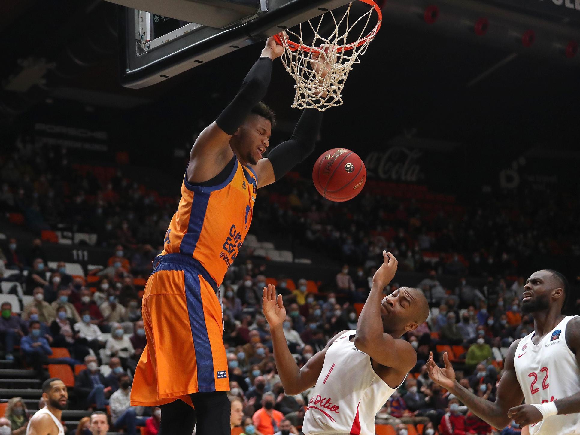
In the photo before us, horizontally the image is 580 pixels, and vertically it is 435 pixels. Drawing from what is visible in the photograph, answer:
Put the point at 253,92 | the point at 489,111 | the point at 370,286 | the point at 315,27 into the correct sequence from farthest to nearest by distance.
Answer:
the point at 489,111, the point at 370,286, the point at 315,27, the point at 253,92

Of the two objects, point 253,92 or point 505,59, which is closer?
point 253,92

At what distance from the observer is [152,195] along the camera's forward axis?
1848 cm

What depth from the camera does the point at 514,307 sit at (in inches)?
670

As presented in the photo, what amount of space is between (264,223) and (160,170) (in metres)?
3.64

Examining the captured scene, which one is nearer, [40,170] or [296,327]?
[296,327]

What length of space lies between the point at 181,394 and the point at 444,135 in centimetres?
2215

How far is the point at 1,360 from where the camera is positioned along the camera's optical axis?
34.8 ft

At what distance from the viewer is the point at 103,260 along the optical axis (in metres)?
14.7

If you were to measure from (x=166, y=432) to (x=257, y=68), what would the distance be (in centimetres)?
163

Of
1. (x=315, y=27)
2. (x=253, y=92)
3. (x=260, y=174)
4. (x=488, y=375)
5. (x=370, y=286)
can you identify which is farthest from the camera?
(x=370, y=286)

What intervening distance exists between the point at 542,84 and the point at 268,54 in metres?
19.1

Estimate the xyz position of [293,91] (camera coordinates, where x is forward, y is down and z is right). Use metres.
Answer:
(15.94, -2.78, 0.07)

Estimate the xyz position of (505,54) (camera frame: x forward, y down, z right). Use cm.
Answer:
(1891, -427, 562)

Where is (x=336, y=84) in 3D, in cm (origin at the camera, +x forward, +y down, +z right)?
(411, -76, 27)

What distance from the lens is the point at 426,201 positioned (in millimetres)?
23948

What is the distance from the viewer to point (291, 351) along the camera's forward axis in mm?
12055

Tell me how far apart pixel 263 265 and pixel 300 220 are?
471 centimetres

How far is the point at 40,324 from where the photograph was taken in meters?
10.6

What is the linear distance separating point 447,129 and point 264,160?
67.9 ft

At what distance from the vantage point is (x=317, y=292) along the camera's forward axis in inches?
641

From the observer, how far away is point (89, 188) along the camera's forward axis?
17535 mm

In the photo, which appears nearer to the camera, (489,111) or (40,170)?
(40,170)
